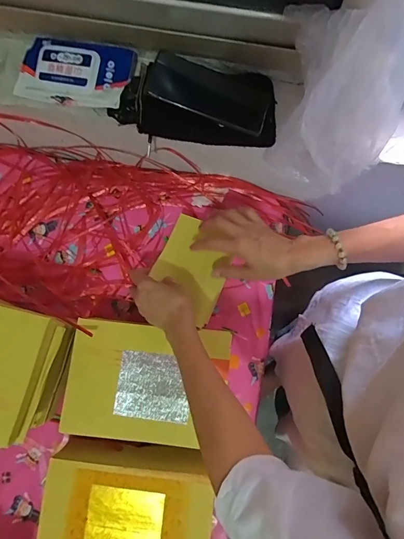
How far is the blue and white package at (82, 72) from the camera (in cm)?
51.8
